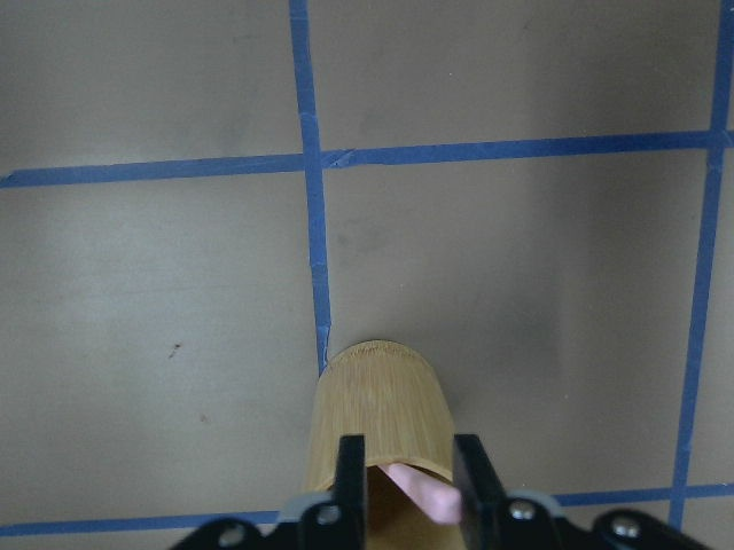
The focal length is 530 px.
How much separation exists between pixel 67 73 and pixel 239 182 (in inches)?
4.29

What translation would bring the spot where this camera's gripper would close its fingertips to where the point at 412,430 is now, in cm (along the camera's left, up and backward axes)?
(-0.6, -1.0, -7.4)

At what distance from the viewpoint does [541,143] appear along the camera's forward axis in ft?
1.00

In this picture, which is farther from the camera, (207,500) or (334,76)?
(207,500)

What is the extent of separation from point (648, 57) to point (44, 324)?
1.278ft

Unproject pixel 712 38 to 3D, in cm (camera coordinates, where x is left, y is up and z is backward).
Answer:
(-18.8, 13.0, -29.2)

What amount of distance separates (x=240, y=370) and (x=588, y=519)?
0.860ft

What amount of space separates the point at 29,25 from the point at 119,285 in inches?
5.92

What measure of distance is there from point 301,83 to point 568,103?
15.1cm

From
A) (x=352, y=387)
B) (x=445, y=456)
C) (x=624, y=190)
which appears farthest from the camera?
(x=624, y=190)

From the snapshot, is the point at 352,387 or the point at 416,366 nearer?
the point at 352,387

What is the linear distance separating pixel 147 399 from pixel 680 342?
0.34 metres

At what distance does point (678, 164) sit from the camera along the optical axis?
309 millimetres

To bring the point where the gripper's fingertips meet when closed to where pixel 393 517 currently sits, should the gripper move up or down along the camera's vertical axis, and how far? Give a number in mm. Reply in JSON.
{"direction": "down", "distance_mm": 72}

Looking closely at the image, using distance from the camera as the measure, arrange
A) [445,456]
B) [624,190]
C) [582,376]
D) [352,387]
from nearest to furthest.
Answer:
1. [445,456]
2. [352,387]
3. [624,190]
4. [582,376]

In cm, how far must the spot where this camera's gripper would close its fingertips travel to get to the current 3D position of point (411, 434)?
7.0

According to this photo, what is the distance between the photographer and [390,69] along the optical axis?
0.29 m

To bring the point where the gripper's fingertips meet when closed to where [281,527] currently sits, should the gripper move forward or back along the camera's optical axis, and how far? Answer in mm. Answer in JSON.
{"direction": "back", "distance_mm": 44}

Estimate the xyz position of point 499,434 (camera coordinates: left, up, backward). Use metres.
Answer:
(-0.083, -0.109, -0.351)

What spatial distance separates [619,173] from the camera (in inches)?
12.19

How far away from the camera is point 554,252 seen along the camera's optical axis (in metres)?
0.32

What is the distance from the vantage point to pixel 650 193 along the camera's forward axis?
0.31m

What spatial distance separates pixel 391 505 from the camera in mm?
291

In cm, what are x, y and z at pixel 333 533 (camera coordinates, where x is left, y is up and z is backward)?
(0.8, -5.3, -10.6)

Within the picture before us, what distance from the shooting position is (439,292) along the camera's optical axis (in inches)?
12.83

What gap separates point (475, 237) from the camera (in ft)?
1.04

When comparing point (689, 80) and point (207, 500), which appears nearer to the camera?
point (689, 80)
